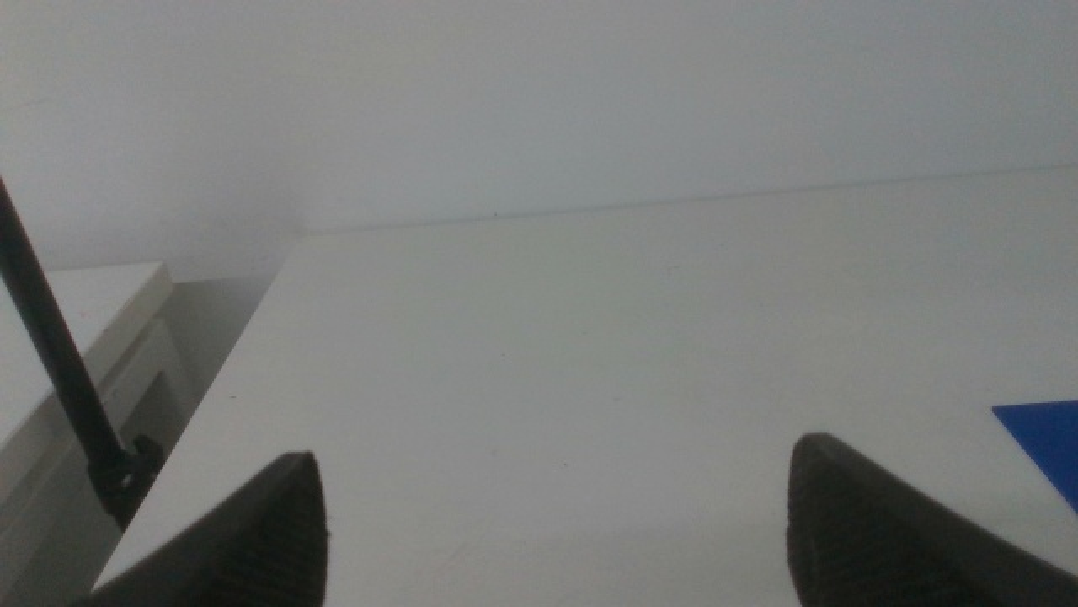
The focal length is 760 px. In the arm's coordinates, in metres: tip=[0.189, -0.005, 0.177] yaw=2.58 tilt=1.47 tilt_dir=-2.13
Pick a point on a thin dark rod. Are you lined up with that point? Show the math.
Thin dark rod: at (69, 380)
Going straight down, the gripper lands: below the picture
Offset right in the picture ~ -0.276 m
Offset up in the picture ~ 0.271 m
Picture right, in the arm's axes = (cos(yaw), sin(yaw)) = (cos(2.58), sin(2.58)) = (-0.846, 0.533)
Picture up, in the arm's axes = (-sin(yaw), cos(yaw)) = (-0.533, -0.846)
Move = offset right * picture right + offset up * picture up = -0.276 * (-0.846, 0.533) + 0.271 * (-0.533, -0.846) = (0.089, -0.376) m
New position = tip + move = (0.189, -0.005) + (0.089, -0.376) = (0.278, -0.381) m
Length of the move = sqrt(0.089**2 + (-0.376)**2) = 0.386 m
Lined up (within 0.02 m)? 0.386 >= 0.02, so no
